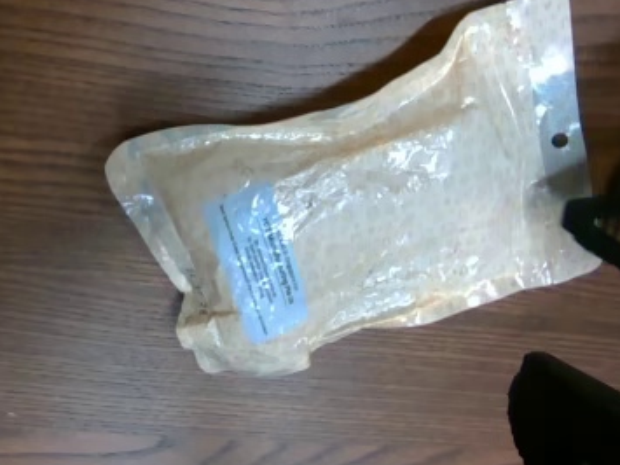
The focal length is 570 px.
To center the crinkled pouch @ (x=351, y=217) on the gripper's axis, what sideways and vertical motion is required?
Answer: The gripper should go 2.1 inches to the right and 2.5 inches down.
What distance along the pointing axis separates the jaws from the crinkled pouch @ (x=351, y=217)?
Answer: 6.3 inches more.
